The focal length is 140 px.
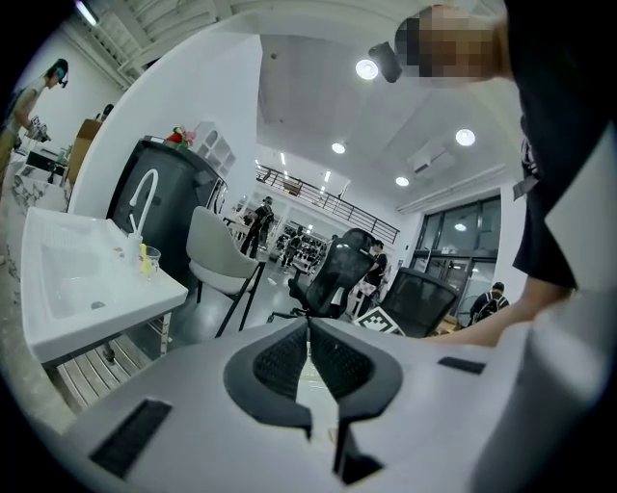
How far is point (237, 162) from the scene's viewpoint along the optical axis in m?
2.652

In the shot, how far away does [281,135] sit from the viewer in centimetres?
575.3

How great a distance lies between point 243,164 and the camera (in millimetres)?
2960

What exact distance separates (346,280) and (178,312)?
1366 mm

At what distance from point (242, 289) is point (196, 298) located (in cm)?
72.3

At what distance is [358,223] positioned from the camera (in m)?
6.268

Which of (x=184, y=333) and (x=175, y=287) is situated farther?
(x=184, y=333)

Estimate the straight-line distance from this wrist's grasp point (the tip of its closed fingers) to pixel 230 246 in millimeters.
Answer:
637

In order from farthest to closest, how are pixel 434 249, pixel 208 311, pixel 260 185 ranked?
pixel 260 185
pixel 434 249
pixel 208 311

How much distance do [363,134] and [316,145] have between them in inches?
84.82

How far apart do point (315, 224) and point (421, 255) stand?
4.567m

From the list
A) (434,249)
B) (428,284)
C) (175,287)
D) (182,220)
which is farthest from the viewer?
(434,249)

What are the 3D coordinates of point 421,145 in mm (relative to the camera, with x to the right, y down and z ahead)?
(3918, -3524, 3667)

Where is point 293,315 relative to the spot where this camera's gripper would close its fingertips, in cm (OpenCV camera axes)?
(-15.9, 64.4, 130.0)

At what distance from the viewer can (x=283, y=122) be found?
16.975ft

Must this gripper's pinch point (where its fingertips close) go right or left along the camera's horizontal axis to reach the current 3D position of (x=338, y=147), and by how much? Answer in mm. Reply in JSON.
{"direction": "right", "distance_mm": 1139}

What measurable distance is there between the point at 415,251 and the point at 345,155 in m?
5.103

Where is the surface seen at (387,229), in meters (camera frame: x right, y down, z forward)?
(3.633, -0.826, 6.230)

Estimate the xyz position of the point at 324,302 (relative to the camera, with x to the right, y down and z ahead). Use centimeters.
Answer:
(13.5, 46.6, 117.4)

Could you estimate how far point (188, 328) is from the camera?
0.730 meters

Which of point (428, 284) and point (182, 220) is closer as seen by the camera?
point (182, 220)

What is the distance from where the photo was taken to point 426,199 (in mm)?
4695

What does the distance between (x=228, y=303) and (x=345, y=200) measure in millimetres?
6200

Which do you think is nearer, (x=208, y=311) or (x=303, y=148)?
(x=208, y=311)

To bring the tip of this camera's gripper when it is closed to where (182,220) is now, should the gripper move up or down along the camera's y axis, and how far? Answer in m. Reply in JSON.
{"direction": "up", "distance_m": 0.212}

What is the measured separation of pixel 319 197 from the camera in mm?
6253

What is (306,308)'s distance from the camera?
1.212 meters
